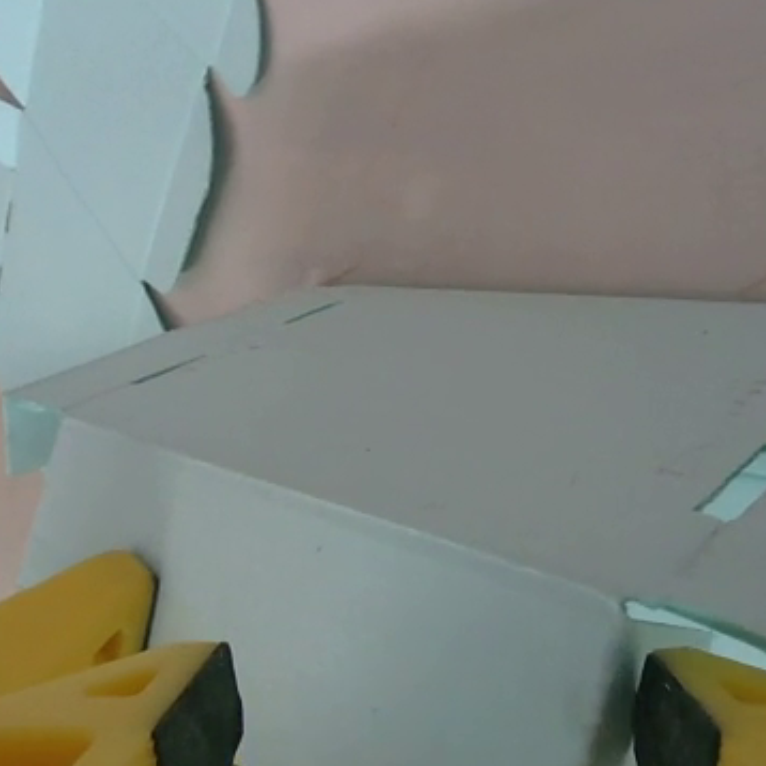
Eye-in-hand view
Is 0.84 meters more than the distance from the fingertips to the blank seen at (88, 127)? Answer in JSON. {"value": true}
